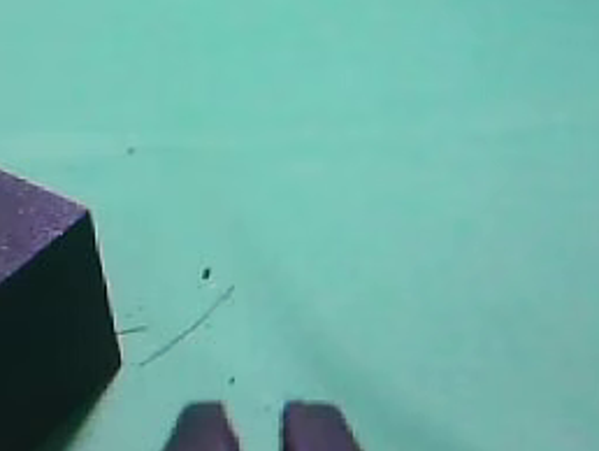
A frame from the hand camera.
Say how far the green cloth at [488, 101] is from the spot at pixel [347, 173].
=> Roughly 0.064 m
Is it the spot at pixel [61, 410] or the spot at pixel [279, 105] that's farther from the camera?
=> The spot at pixel [279, 105]
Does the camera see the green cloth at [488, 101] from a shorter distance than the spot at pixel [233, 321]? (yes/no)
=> No
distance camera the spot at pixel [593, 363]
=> Roughly 0.308 m
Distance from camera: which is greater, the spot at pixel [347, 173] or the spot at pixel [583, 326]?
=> The spot at pixel [347, 173]
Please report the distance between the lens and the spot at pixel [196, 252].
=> Roughly 0.350 m
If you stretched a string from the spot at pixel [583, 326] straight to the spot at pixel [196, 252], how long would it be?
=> Roughly 0.116 m
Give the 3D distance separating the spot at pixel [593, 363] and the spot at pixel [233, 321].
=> Roughly 0.098 m
